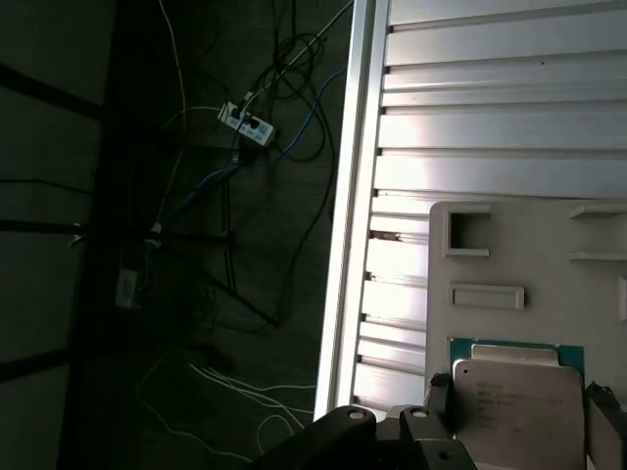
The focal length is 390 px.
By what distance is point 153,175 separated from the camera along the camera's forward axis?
54.77 inches

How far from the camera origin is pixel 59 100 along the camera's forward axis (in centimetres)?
111.7

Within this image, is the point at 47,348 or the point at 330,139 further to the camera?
the point at 47,348

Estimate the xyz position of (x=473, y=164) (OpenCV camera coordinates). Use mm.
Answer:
(139, -66, 331)

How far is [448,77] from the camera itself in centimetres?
34.3

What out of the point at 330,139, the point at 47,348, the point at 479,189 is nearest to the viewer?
the point at 479,189

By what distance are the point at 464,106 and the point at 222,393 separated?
115.0 centimetres

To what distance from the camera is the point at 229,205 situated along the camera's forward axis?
126.6 centimetres

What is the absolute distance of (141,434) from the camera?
1.341 meters

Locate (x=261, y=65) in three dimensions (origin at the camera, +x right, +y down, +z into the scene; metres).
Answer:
(-0.158, -0.554, 1.207)

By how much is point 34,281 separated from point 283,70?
1.097 meters

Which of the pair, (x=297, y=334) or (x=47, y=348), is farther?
(x=47, y=348)

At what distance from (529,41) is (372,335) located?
28.4 centimetres

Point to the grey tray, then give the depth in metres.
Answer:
(490,255), 0.314 metres

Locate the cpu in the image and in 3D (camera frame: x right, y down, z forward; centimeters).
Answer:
(513, 396), at (7.5, 5.7, 14.2)

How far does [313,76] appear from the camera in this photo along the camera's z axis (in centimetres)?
114.2

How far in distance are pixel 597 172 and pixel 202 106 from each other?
1.221 m

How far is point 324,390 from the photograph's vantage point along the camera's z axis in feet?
1.181

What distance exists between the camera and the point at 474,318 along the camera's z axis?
0.311 m
